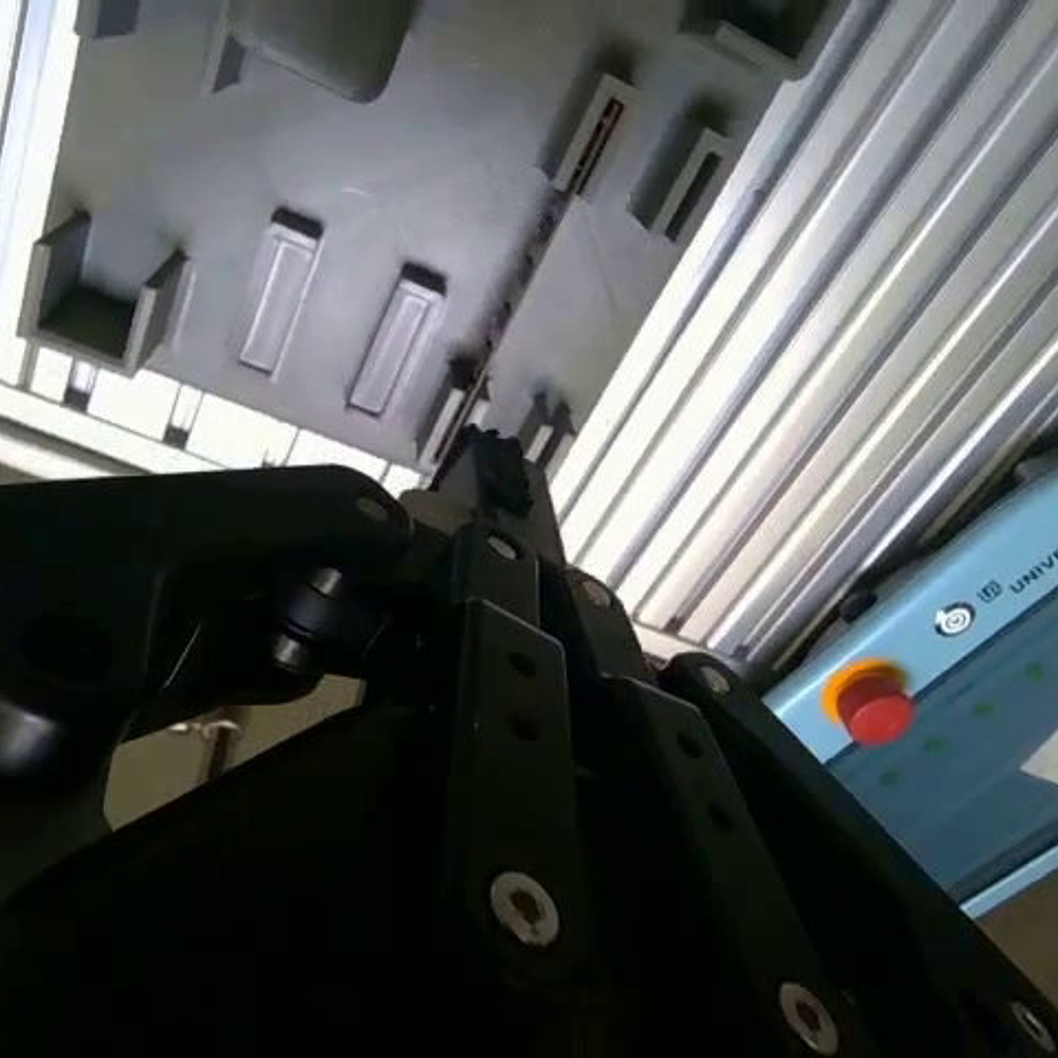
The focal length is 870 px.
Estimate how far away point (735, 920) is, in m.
0.069
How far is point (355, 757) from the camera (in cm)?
8.1
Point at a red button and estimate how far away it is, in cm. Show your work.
Pixel: (873, 706)
Edges: (856, 679), (894, 736)
Apparent size = √((894 − 856)² + (736 − 679)²) = 69 px
Real size ≈ 2.8 cm
Distance = focal length × real size / apparent size = 870 × 2.8 / 69 = 35.3 cm
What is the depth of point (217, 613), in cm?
9.6
